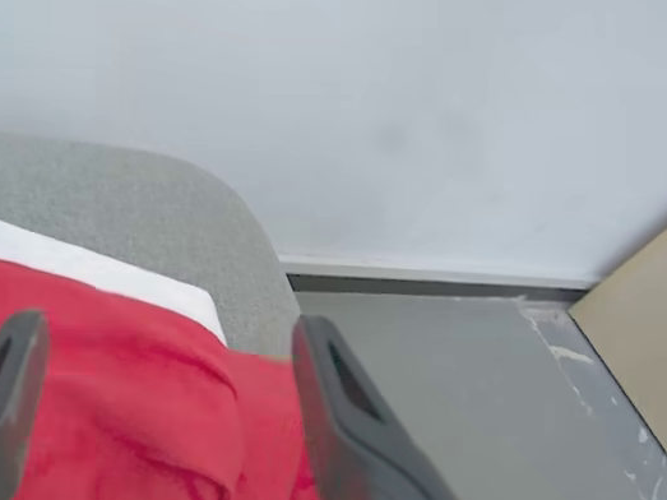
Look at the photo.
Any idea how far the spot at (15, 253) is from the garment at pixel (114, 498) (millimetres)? About 98 mm
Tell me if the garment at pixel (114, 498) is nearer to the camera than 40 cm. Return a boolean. True
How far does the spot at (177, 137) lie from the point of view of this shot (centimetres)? About 60.8 cm
